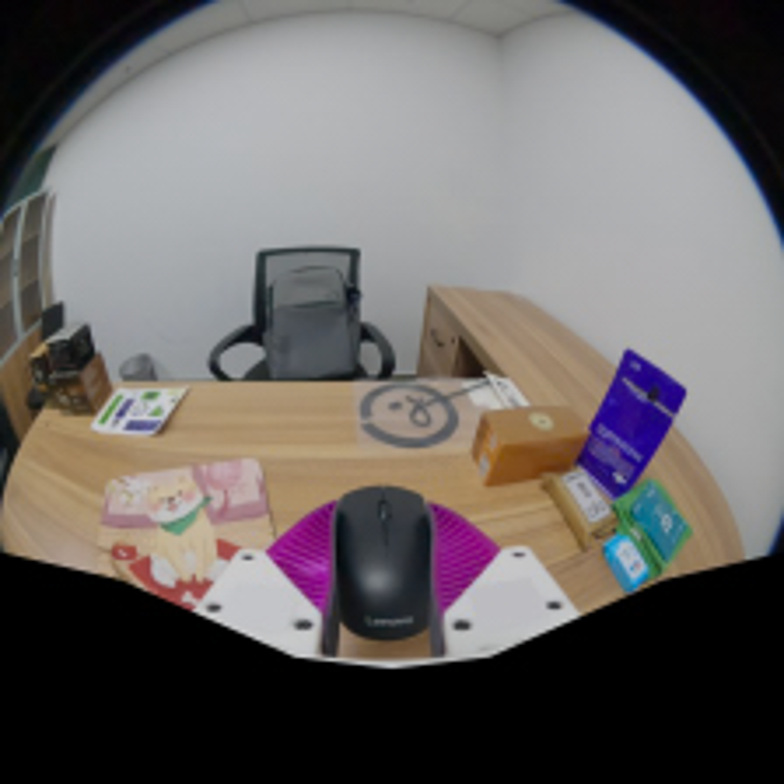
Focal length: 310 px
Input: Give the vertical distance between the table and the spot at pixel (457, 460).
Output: around 0.0 in
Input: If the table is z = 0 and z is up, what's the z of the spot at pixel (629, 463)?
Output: around 2.3 in
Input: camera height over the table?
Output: around 11.8 in
